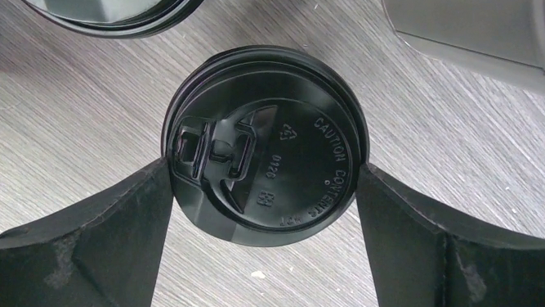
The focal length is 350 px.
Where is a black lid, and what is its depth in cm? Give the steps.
Pixel: (265, 133)
Opposite edges: (240, 48), (291, 242)
Apparent size = √((291 − 240)² + (242 − 48)²) = 201 px
Actual size ≈ 8.4 cm
Depth = focal length × actual size ÷ apparent size = 350 × 8.4 ÷ 201 = 14.6 cm
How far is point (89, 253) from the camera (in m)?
0.078
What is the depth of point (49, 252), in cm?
6.4
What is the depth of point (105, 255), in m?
0.086
